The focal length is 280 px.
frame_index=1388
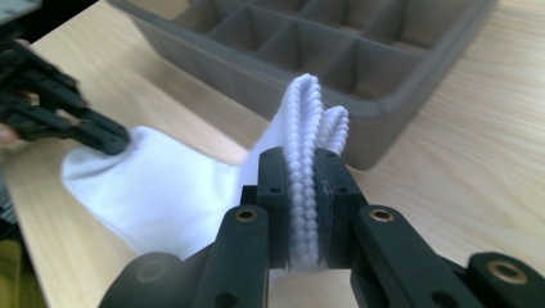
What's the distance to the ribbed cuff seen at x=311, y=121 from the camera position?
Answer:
12.0 cm
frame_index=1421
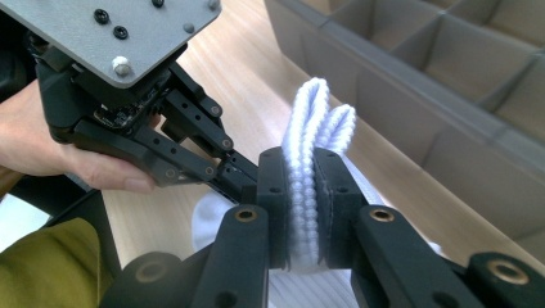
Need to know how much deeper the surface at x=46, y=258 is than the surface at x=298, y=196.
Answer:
19.2 cm
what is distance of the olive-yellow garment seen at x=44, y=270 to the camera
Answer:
27.5 cm
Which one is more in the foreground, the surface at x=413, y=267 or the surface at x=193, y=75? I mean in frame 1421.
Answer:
the surface at x=413, y=267
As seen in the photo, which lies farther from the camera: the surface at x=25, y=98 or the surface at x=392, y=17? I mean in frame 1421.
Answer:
the surface at x=392, y=17
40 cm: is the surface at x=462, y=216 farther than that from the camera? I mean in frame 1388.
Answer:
no
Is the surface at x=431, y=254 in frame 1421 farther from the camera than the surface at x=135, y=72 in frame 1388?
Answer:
no
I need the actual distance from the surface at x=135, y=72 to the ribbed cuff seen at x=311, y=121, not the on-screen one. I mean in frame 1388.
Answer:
28.6 cm
